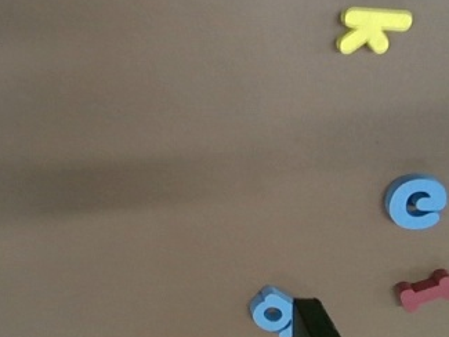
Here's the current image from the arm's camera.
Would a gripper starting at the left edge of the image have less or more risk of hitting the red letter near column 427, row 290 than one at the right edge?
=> less
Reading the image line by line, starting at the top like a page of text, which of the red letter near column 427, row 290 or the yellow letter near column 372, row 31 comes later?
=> the red letter
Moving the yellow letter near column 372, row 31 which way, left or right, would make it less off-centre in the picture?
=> left
